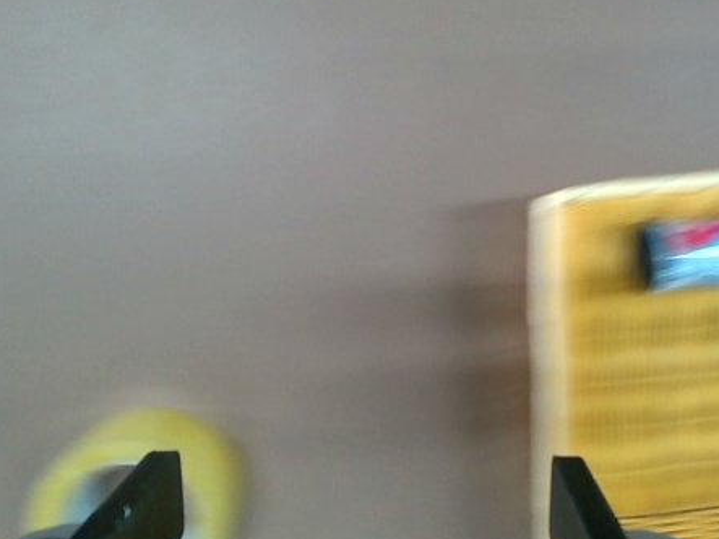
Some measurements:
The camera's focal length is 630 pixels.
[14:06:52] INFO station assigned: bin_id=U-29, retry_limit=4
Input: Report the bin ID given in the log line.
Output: U-29
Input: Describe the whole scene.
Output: A blurry view looks down on a plain grayish-brown surface. A yellow ring-shaped object sits at the lower left, and a yellow woven container with a pale rim is at the right, holding a small item with blue and red on it. Two dark gripper fingertips show at the bottom edge.
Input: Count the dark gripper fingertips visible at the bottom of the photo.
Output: Two fingertips
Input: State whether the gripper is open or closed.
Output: The gripper is open, with its two fingers far apart.
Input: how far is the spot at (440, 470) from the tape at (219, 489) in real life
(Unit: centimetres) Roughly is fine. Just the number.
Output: 15
